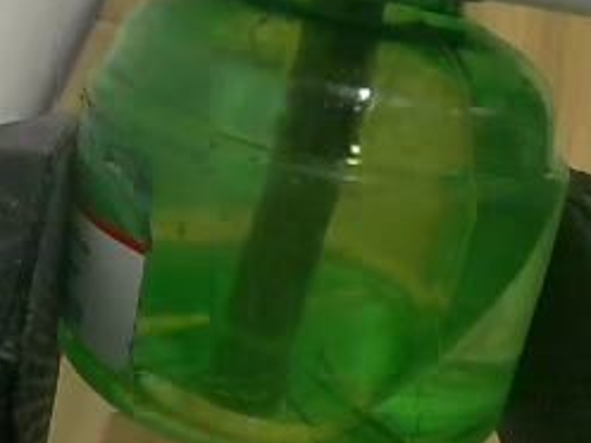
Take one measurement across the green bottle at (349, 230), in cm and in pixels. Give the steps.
Physical size ≈ 3.9 cm
Endpoints: (76, 185), (546, 263)
Size in the image = √((546 - 76)² + (263 - 185)²) = 476 px
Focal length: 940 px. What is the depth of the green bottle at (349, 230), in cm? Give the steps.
Distance from the camera = focal length × physical size / size in the image = 940 × 3.9 / 476 = 7.7 cm
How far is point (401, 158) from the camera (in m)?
0.070
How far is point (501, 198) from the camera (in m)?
0.071
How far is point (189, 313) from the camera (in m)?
0.076
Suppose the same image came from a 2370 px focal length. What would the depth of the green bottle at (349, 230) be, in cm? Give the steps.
Distance from the camera = focal length × physical size / size in the image = 2370 × 3.9 / 476 = 19.4 cm
